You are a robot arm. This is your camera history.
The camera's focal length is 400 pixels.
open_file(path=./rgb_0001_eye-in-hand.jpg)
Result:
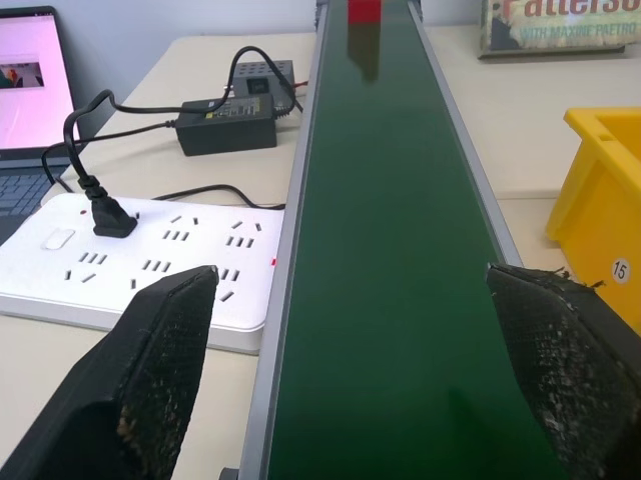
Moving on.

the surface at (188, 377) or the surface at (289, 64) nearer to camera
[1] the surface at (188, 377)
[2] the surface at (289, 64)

[1]

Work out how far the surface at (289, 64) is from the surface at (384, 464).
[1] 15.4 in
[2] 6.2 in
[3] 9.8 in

[1]

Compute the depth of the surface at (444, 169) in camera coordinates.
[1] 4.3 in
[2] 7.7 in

[2]

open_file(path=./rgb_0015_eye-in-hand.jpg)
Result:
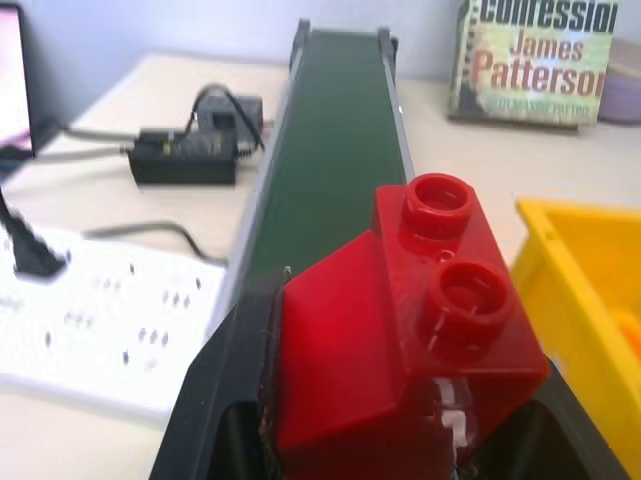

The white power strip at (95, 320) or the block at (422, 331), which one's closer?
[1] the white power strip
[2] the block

[2]

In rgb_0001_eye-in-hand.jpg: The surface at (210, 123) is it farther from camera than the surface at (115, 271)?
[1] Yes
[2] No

[1]

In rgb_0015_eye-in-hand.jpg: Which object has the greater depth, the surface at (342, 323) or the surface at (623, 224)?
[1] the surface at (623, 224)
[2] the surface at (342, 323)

[1]

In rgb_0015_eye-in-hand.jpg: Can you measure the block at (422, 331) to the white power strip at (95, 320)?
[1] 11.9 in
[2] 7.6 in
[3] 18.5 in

[2]

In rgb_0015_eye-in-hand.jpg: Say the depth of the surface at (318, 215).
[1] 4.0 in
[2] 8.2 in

[2]

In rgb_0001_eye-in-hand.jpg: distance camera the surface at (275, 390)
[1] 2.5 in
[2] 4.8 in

[2]

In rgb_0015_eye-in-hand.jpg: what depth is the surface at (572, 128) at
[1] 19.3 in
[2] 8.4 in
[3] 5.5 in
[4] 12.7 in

[1]

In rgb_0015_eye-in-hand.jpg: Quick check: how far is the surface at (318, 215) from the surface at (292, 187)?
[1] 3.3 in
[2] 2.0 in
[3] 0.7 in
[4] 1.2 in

[4]

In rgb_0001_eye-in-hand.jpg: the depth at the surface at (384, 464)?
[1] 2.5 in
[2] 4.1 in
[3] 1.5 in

[2]

